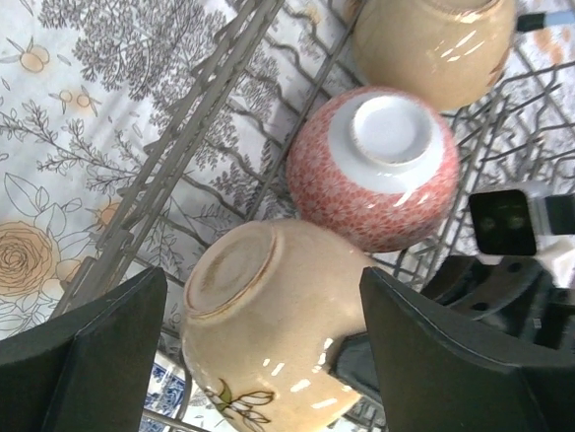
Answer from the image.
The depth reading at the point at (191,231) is 26.7 cm.
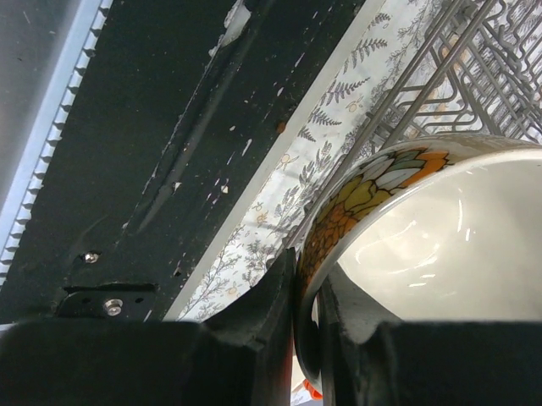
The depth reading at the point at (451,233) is 15.7 cm.
